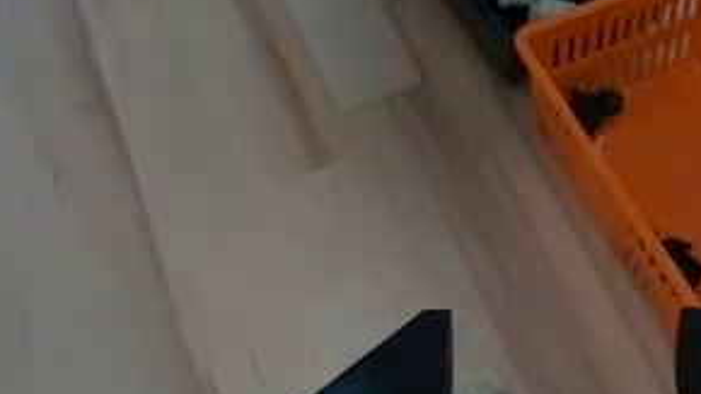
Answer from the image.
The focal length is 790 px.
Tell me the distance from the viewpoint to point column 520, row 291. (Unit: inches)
12.5

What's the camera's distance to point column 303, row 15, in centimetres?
40.0

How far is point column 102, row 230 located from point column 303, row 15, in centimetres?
14.0

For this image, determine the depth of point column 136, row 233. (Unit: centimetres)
35.0

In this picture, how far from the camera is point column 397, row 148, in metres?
0.356

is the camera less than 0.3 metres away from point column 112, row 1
no

